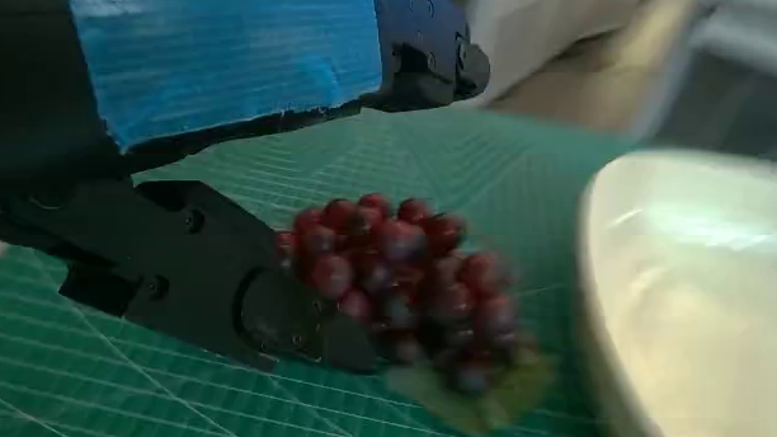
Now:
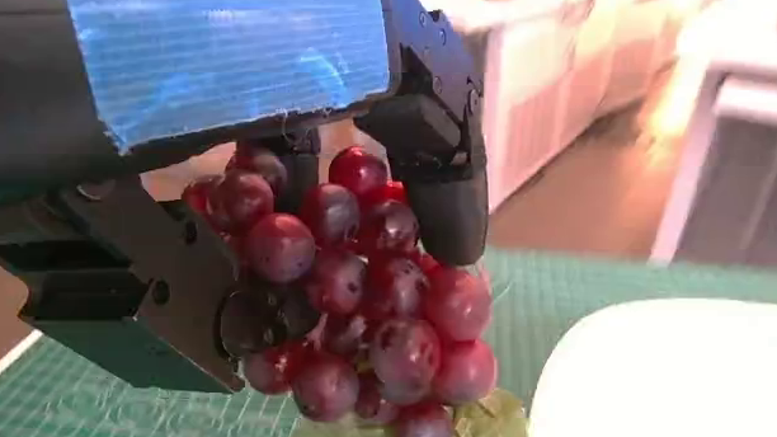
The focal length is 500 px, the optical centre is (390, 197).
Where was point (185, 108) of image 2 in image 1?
on the gripper
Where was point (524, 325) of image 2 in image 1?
[540, 178]
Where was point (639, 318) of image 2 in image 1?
[651, 164]
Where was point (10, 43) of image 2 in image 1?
on the gripper
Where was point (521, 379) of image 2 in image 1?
[537, 215]
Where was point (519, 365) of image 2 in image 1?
[536, 205]
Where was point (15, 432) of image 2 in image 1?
hidden
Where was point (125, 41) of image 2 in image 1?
on the gripper
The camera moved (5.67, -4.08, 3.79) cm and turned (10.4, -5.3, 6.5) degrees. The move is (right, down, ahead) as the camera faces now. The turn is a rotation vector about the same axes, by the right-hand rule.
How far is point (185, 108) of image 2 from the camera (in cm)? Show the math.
Same point in image 1: it moves with the camera, so can't triangulate
Depth by eye: about 5.6 cm
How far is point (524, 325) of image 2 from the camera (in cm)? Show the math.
Same point in image 1: (540, 178)
Lens distortion: small
With the camera's turn undone = (540, 178) rotated by (-10.4, 5.3, -6.5) degrees = (595, 250)
Parallax in y = 250 - 325 = -75 px
Pixels from centre = 250 - 197 = 53 px
Depth = (focal length * move down - pixels from centre * move ahead) / parallax = (500 * (-4.08) - 53 * 3.79) / (-75) = (-2040 - 200.87) / (-75) = -2240.87 / (-75) = 29.9 cm
